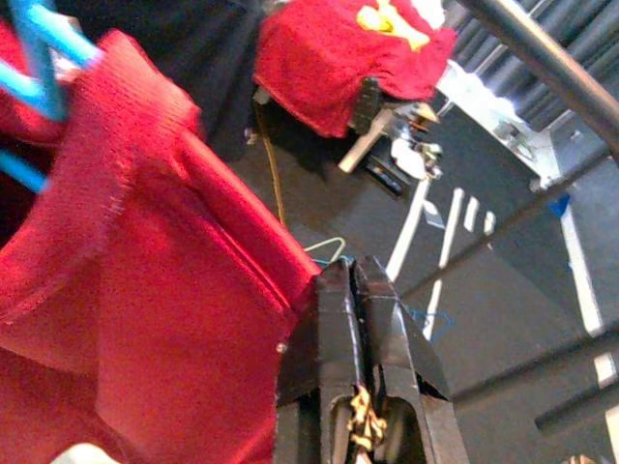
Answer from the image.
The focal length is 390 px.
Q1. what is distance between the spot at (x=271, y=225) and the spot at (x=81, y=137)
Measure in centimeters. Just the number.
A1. 5.9

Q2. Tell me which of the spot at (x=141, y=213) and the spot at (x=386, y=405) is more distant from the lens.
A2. spot at (x=141, y=213)

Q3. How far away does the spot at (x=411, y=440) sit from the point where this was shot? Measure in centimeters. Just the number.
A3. 6.1

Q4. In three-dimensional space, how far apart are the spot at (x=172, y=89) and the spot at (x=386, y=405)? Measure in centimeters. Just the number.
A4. 9.8

